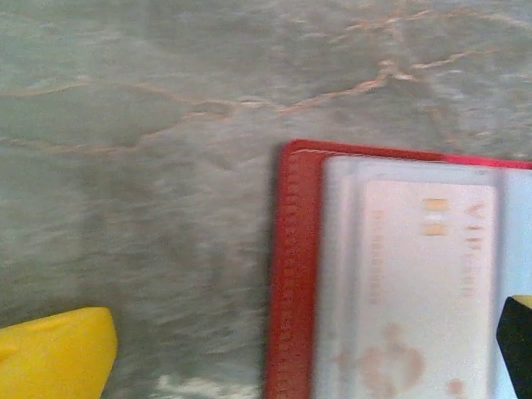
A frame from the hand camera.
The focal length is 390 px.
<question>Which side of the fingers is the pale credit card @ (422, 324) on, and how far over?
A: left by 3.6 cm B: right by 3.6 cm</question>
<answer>B</answer>
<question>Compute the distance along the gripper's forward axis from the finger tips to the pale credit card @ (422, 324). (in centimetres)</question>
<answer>2.0 cm.</answer>
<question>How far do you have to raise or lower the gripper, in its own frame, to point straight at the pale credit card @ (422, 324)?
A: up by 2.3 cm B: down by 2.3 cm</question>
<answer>B</answer>
